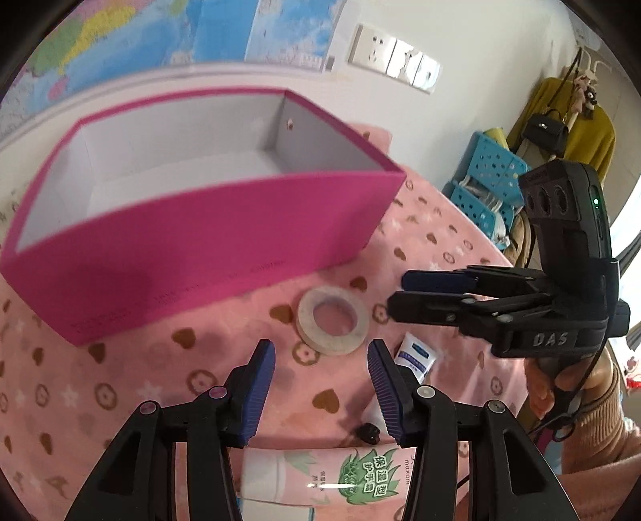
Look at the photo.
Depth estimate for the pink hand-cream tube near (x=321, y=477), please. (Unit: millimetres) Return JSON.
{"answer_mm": 101}
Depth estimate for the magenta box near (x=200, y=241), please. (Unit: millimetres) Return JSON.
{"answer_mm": 125}
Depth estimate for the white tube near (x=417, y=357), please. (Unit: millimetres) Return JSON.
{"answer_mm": 182}
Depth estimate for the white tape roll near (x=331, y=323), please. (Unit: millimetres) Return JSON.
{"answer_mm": 196}
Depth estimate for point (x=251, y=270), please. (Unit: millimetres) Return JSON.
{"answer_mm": 173}
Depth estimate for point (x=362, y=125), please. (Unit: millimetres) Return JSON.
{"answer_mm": 407}
